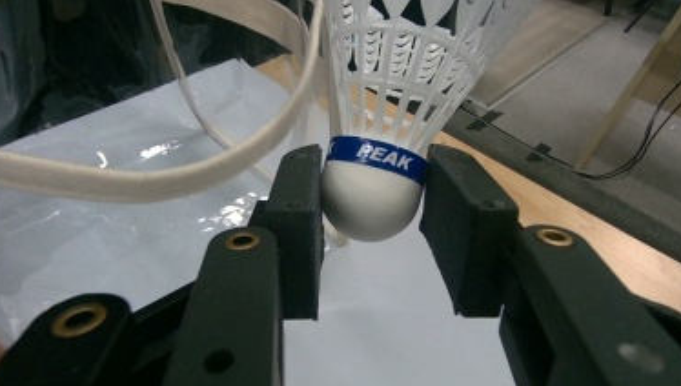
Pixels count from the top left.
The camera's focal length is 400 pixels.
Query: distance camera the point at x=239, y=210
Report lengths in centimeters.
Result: 35.3
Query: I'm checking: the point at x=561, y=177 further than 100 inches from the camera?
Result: no
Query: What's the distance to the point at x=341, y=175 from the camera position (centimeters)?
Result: 9.9
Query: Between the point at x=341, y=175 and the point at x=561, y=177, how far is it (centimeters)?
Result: 159.8
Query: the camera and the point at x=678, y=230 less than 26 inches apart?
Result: no
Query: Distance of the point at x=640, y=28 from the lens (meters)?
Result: 2.496
